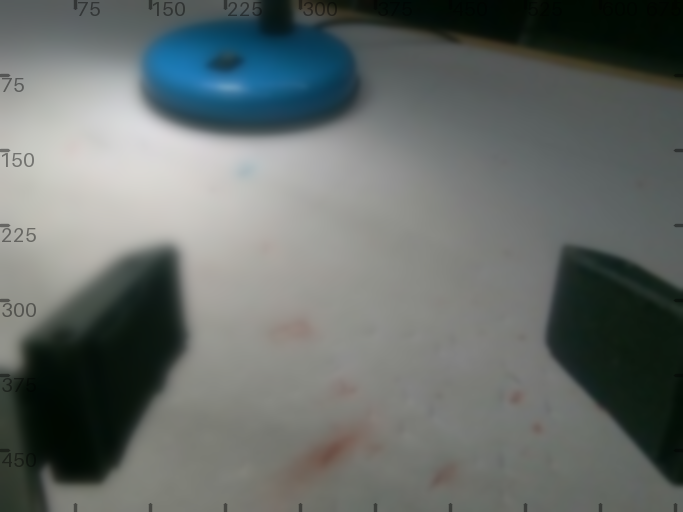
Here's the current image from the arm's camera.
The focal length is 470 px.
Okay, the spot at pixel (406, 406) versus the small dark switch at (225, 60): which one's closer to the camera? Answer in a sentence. Of the spot at pixel (406, 406) and the small dark switch at (225, 60), the lower depth value goes to the spot at pixel (406, 406).
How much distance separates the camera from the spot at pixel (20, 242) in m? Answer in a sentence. The estimated depth of the spot at pixel (20, 242) from the camera is 0.184m.
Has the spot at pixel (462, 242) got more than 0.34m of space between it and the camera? No.
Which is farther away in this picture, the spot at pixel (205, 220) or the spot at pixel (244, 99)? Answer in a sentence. When the spot at pixel (205, 220) and the spot at pixel (244, 99) are compared by camera distance, the farther is the spot at pixel (244, 99).
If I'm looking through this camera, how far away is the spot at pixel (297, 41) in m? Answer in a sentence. The camera's distance to the spot at pixel (297, 41) comes out to 0.314m.
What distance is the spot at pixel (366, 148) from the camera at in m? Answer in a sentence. Relative to the camera, the spot at pixel (366, 148) sits at a depth of 0.262m.
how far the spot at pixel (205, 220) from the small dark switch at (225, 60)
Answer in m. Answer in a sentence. The 3D distance between the spot at pixel (205, 220) and the small dark switch at (225, 60) comes to 0.121m.
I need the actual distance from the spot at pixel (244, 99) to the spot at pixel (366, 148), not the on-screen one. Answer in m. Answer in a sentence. The straight-line distance between the spot at pixel (244, 99) and the spot at pixel (366, 148) is 0.073m.
